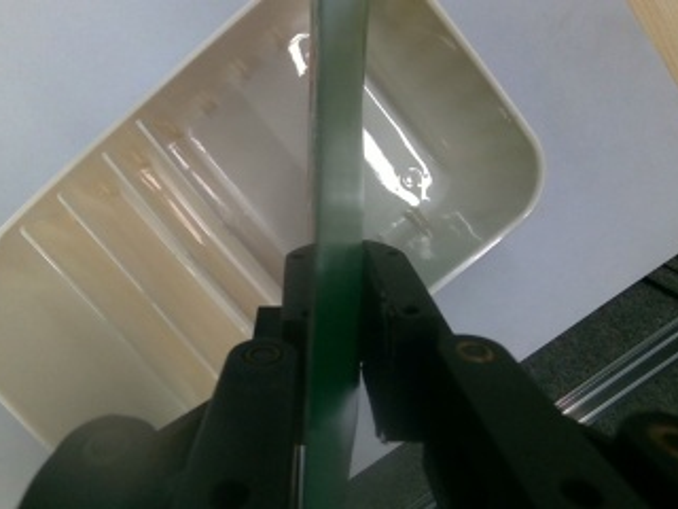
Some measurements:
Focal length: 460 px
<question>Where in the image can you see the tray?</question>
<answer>column 119, row 249</answer>
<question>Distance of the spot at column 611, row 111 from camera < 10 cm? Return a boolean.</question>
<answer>false</answer>
